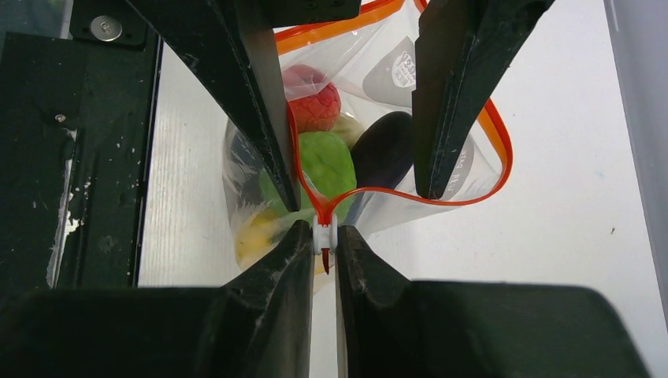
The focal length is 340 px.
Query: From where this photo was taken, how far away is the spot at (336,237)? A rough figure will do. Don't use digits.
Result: thirteen centimetres
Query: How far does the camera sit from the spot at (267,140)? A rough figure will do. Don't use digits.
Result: twelve centimetres
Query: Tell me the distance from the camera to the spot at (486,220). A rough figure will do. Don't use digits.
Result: forty-four centimetres
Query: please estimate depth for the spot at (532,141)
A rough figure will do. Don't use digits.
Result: forty-nine centimetres
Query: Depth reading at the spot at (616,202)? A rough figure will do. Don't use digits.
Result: fifty-one centimetres
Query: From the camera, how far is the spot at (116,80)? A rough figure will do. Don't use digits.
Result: thirty-six centimetres
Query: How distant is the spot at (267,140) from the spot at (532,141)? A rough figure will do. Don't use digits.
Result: forty-nine centimetres
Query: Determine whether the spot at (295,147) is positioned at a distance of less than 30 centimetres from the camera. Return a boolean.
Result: true
